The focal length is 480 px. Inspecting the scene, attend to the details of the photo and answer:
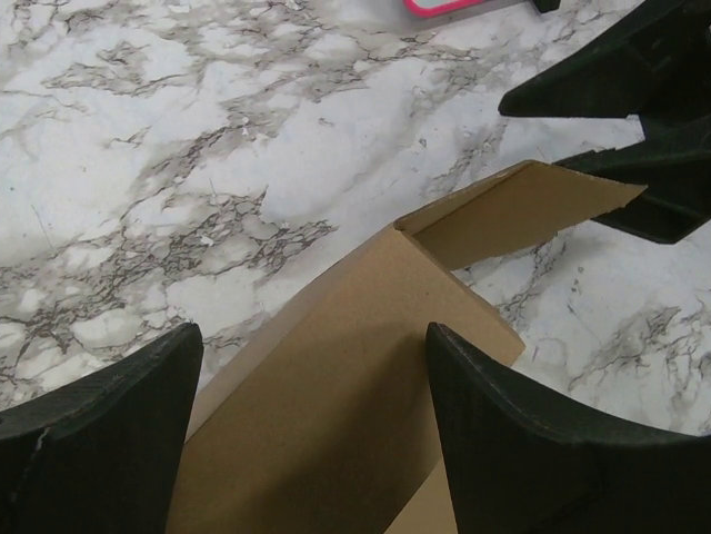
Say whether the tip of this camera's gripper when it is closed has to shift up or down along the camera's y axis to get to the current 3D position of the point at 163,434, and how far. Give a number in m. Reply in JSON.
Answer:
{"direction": "down", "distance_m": 0.019}

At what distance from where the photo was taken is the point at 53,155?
307 millimetres

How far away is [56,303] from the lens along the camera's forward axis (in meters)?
0.29

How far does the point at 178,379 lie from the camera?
0.406 feet

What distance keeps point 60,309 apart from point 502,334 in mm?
265

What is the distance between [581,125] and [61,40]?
42.0 centimetres

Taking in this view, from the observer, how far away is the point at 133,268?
30.6cm

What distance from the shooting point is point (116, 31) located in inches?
13.23

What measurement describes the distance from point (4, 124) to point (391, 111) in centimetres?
27.1

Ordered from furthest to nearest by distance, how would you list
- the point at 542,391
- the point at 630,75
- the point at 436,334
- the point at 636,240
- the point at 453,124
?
the point at 636,240 → the point at 453,124 → the point at 630,75 → the point at 436,334 → the point at 542,391

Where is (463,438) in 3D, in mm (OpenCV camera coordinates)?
(24, 39, 109)

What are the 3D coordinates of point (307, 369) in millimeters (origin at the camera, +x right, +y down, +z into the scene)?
(-14, 30, 142)

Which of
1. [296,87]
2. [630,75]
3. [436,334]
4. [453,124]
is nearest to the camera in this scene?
[436,334]

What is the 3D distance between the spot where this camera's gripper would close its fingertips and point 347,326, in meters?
0.01

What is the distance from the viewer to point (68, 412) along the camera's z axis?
0.08 m

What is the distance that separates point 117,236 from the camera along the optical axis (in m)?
0.31

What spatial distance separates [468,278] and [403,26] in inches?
8.56

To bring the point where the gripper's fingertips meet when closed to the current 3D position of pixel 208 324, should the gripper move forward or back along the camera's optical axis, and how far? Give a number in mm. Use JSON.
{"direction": "forward", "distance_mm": 163}

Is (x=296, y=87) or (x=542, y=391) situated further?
(x=296, y=87)

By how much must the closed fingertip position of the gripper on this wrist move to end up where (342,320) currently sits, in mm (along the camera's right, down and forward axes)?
(9, -4, -1)

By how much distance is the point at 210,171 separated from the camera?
333mm

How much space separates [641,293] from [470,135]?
0.646 ft

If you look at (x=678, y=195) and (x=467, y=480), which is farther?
(x=678, y=195)

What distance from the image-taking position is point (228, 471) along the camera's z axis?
0.426 ft

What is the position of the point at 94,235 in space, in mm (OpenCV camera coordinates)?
(-169, -20, 303)

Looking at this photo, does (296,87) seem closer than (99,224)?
No

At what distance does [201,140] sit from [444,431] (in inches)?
11.07
